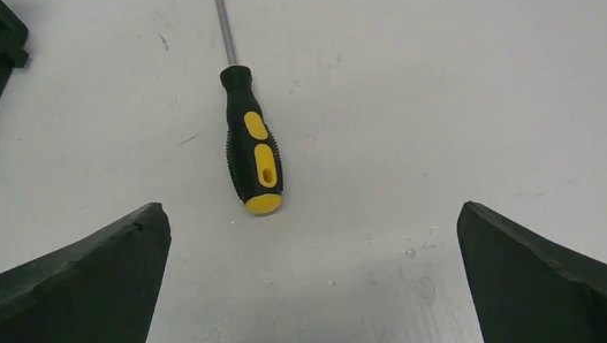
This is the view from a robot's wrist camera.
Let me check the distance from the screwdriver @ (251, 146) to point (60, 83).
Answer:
Close to 0.136 metres.
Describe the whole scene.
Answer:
A pale, scuffed surface fills most of the view, with a black and yellow handled screwdriver lying left of centre and its metal shaft running out of the top of the frame. Two dark gripper fingers reach in from the lower left and lower right corners. Part of another dark object shows at the upper left edge.
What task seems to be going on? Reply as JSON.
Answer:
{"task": "reaching for or picking up a screwdriver"}
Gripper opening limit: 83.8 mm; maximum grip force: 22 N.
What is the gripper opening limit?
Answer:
The gripper opening limit is 83.8 mm.
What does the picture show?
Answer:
A screwdriver with a black and yellow handle lies on a scuffed, pale surface, with two dark gripper fingers at the lower edges.
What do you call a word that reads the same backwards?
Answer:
A palindrome
